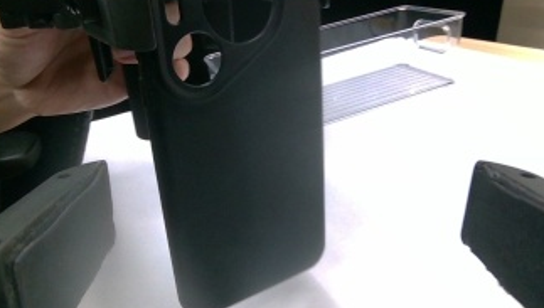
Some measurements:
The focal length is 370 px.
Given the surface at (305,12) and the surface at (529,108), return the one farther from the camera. the surface at (529,108)
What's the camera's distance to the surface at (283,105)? 0.145 m
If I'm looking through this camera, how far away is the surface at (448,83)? 0.410 m
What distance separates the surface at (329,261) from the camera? 0.218 m
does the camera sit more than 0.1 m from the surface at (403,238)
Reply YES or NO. YES
